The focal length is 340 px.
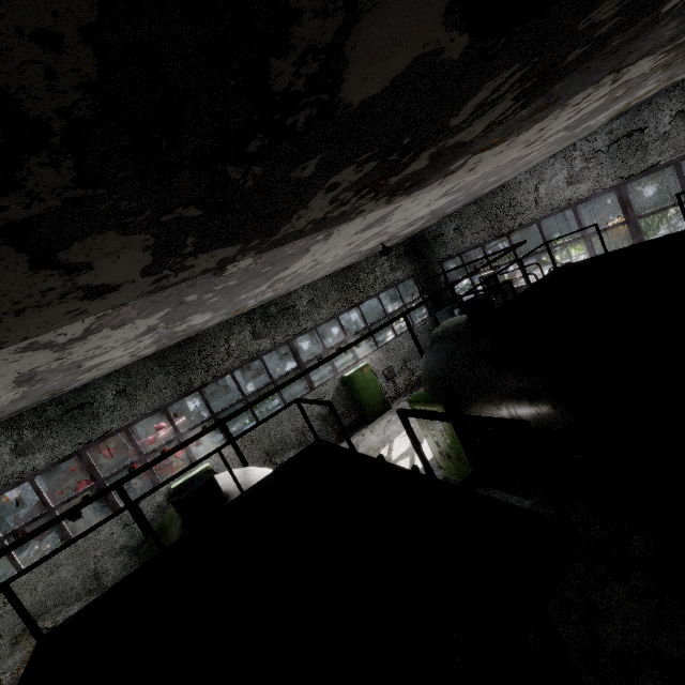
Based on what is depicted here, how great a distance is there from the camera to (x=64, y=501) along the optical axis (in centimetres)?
1070

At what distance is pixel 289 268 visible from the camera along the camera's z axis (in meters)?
7.98

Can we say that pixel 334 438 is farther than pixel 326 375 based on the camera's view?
No

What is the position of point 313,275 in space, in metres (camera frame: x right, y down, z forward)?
(-1.10, -2.49, 12.74)

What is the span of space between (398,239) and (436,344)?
770 cm

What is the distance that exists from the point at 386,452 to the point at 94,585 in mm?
10249

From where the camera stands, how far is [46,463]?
34.6ft

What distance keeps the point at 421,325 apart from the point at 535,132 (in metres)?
12.4

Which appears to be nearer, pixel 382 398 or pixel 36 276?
pixel 36 276

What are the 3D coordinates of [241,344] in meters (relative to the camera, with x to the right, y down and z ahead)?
(-4.05, 0.06, 13.73)

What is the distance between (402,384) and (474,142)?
13.5 m

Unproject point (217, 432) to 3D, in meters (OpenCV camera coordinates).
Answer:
(-10.48, 7.60, 28.80)

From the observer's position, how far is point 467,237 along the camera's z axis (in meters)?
16.0

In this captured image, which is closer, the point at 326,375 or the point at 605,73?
the point at 605,73

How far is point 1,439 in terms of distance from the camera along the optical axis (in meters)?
10.1

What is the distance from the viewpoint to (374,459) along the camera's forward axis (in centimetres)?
389

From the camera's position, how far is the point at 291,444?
1426 cm

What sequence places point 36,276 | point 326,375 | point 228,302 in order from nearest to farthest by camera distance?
point 36,276, point 228,302, point 326,375

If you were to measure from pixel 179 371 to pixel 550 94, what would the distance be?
498 inches

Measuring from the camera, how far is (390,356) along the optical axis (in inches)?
673

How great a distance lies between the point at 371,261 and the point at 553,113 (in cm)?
1190

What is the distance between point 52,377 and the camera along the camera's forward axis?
6.97 meters

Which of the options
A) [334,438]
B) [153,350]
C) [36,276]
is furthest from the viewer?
[334,438]
